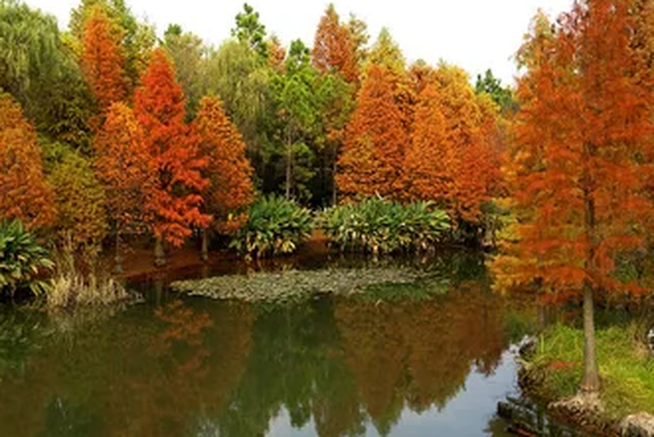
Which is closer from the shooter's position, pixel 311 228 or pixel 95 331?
pixel 95 331

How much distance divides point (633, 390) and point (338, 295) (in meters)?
14.5

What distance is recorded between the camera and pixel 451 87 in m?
56.3

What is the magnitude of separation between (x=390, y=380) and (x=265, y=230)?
1917 cm

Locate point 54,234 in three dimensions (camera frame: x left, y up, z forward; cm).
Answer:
(1013, -59, 2715)

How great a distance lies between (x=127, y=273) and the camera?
30218 mm

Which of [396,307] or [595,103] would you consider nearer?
[595,103]

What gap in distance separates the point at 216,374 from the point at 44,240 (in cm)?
1183

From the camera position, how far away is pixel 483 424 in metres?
15.1

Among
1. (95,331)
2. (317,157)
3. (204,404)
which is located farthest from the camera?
(317,157)

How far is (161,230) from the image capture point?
30.7 metres

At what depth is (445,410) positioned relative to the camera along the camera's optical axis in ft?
52.5

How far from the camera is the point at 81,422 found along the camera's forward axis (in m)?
14.3

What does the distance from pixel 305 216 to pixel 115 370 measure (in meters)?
20.7

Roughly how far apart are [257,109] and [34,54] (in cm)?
1407

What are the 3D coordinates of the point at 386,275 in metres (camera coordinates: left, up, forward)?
(-2.44, -2.42, 32.72)

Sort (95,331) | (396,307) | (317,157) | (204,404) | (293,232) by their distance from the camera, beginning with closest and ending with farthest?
1. (204,404)
2. (95,331)
3. (396,307)
4. (293,232)
5. (317,157)

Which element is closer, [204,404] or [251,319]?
[204,404]

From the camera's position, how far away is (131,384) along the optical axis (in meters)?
16.7

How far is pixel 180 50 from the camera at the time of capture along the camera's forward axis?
39.8 meters

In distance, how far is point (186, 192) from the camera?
31925mm

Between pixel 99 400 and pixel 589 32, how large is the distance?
11765 millimetres

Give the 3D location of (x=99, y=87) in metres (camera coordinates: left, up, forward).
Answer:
(10.85, 6.24, 35.04)
